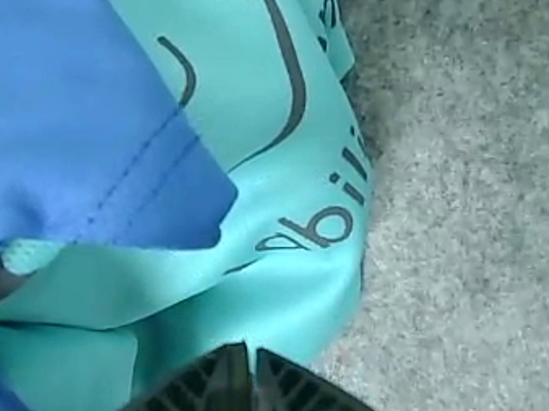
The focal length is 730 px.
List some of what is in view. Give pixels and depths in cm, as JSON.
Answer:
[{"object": "teal shirt", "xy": [262, 59], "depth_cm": 15.6}]

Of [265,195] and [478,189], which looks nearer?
[265,195]

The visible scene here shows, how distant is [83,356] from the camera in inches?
6.98

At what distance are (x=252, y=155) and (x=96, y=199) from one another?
47 millimetres

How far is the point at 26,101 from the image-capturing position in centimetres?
12.0

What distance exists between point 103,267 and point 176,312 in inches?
1.67

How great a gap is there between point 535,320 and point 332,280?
8.2 centimetres

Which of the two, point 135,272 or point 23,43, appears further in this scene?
point 135,272

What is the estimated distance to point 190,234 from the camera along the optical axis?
122 mm

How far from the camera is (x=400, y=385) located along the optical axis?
24.0 cm

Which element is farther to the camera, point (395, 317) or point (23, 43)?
point (395, 317)

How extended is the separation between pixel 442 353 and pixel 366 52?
9.9 cm

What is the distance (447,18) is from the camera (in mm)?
221

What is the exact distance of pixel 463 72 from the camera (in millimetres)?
223

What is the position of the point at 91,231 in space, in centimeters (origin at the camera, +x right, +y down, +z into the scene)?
(-2.9, 0.4, 11.6)

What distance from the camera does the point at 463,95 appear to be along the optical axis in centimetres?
22.4

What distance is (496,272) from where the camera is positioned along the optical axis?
0.759 ft

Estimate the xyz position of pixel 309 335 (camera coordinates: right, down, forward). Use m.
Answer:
(0.010, 0.037, 0.207)
